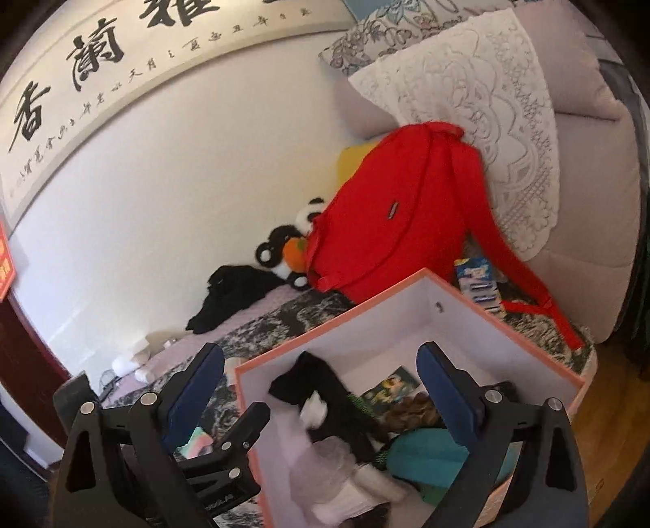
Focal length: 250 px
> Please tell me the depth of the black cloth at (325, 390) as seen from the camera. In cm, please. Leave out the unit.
34.7
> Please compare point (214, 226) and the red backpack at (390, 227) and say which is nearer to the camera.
red backpack at (390, 227)
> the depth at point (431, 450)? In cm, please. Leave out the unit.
20.2
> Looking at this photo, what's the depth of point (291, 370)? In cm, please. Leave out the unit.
36.3
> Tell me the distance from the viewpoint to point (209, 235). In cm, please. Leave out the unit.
79.1
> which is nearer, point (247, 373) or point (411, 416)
point (411, 416)
